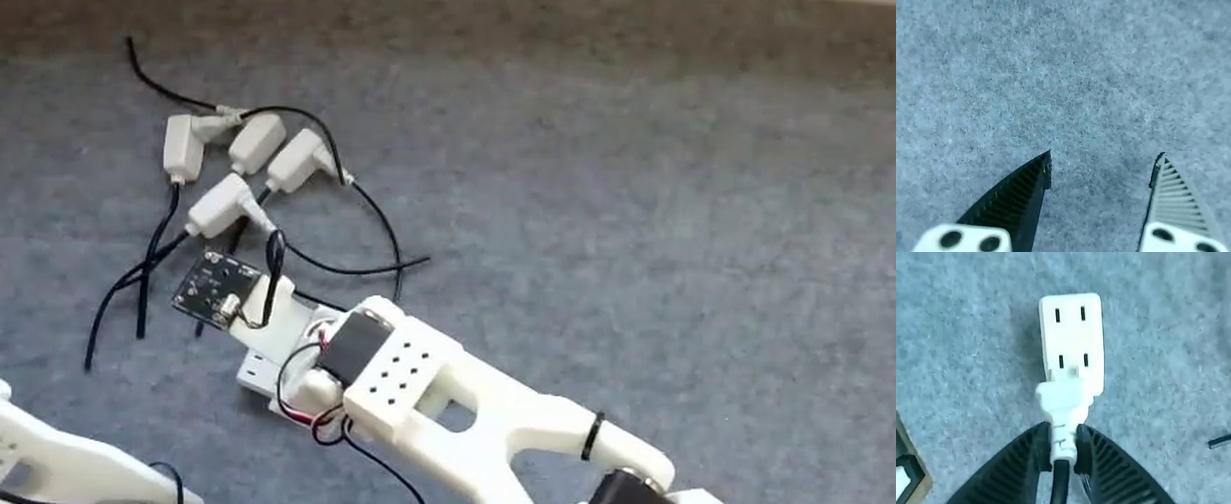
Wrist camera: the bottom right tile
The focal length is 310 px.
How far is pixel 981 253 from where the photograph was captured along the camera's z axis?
16.0cm

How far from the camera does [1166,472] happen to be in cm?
17.3

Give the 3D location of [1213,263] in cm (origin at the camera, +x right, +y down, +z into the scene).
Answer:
(7.9, -6.1, 15.8)

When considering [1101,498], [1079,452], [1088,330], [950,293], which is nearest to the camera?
[1101,498]

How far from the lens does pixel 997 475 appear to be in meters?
0.10

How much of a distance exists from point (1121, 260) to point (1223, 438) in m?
0.11

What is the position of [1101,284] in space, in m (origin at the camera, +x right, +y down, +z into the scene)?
(0.020, -0.049, 0.160)

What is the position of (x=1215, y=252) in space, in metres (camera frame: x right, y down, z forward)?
(0.080, -0.066, 0.157)

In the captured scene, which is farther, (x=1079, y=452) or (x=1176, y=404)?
(x=1176, y=404)

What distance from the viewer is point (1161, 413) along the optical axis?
0.17 meters

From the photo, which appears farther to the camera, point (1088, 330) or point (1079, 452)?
point (1088, 330)

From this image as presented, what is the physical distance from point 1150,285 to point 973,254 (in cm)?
9.3

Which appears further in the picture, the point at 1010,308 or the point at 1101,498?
the point at 1010,308

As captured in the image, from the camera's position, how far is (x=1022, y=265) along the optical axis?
0.526 feet

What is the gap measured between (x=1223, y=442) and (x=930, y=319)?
0.560 ft

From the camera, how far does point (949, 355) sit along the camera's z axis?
167 mm

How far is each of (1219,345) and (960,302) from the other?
14.0 centimetres

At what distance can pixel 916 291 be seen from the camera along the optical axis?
6.43 inches

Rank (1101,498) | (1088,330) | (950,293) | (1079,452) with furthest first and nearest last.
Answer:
(950,293) > (1088,330) > (1079,452) > (1101,498)

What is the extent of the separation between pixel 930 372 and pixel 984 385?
2.9 cm

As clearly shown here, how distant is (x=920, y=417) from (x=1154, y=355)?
13.1cm

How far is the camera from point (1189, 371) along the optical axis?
16.5 centimetres

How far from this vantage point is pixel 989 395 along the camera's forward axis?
0.554 ft
